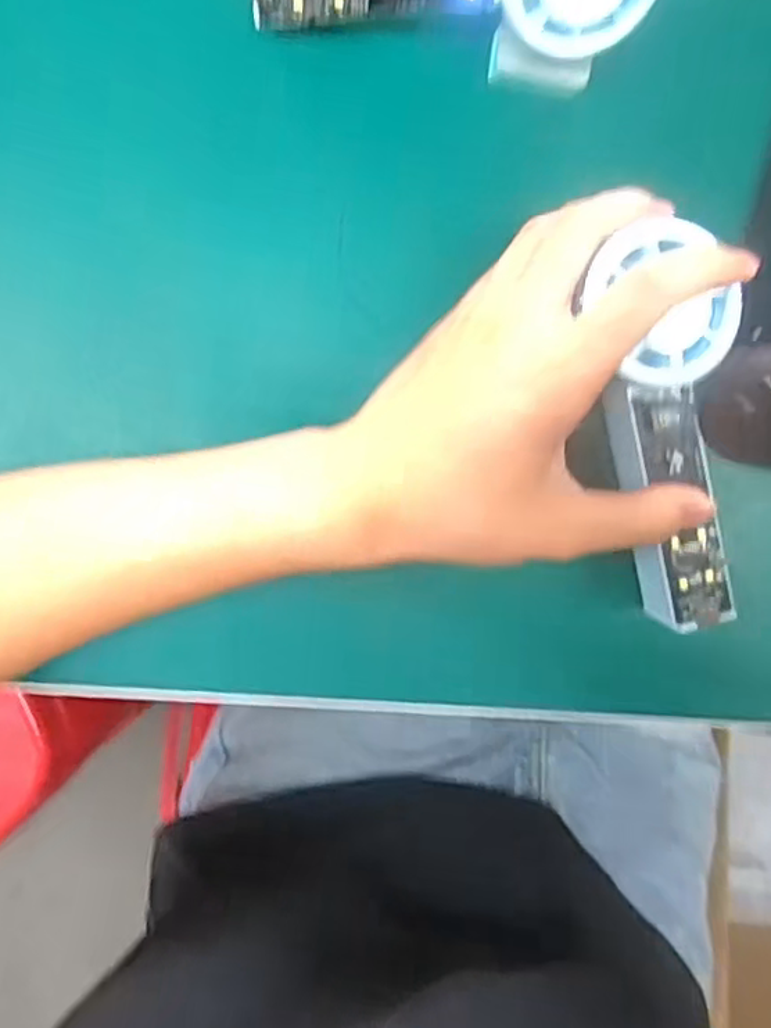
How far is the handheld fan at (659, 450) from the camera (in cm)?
29.3
